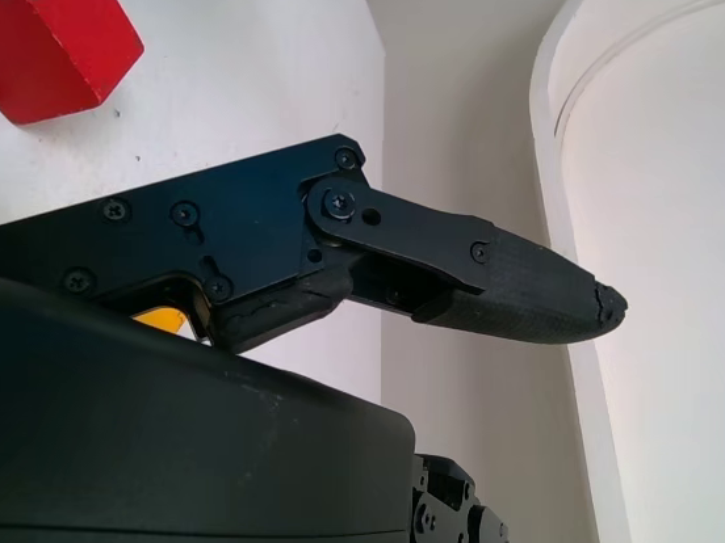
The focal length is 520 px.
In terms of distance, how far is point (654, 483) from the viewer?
637 millimetres

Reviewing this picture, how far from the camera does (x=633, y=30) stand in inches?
36.08

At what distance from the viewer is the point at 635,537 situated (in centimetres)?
62.3

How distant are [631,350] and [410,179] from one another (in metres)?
0.447

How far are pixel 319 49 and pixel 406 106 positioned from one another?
1.166 ft

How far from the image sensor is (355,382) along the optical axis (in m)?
0.640

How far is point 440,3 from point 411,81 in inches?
7.50

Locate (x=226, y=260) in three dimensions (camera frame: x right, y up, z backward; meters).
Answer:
(-0.021, 0.002, -0.080)

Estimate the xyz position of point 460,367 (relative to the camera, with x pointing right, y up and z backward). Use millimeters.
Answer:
(139, -138, -730)

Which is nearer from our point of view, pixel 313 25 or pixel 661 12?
pixel 313 25

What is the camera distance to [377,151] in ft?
2.902

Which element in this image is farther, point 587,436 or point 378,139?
point 378,139

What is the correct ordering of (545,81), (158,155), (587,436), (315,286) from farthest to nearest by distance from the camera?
(545,81)
(587,436)
(158,155)
(315,286)

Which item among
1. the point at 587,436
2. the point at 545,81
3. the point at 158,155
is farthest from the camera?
the point at 545,81

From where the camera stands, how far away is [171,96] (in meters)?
0.349

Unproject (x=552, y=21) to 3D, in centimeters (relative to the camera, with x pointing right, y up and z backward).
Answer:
(32.6, 43.0, -88.8)

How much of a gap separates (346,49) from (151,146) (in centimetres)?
51.0

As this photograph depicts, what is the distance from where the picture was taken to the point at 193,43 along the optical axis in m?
0.380

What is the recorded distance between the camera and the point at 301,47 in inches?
22.86

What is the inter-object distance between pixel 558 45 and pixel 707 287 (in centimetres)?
45.3

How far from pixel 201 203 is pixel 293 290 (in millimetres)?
20

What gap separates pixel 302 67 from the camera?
1.897ft

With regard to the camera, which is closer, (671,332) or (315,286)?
(315,286)
